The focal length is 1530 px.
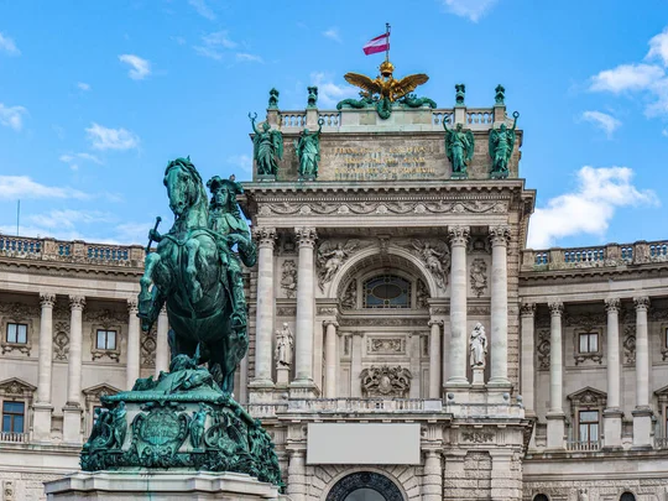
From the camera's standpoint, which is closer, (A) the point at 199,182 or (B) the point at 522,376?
(A) the point at 199,182

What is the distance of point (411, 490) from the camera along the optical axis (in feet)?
189

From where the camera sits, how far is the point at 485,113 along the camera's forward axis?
213 feet

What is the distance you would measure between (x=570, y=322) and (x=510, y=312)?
530 centimetres

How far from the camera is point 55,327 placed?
67.3 meters

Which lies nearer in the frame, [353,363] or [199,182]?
[199,182]

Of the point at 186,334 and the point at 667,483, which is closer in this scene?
the point at 186,334

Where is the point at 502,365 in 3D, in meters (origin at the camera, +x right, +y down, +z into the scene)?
(6.78, 4.62, 61.31)

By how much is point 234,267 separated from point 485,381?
40.5 m

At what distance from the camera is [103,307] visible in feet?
223

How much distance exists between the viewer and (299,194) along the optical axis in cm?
6315

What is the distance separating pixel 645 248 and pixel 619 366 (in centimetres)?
524

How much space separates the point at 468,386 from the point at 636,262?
10227 millimetres

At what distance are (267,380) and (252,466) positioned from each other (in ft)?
135

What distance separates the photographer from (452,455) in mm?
58449

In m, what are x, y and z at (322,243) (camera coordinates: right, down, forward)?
(-0.50, -0.31, 64.44)

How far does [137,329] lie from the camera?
6711 cm

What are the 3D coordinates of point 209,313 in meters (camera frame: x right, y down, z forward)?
(-1.81, 0.92, 22.16)

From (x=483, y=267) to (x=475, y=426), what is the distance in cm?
776

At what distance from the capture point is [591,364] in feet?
221

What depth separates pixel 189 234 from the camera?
72.0 ft
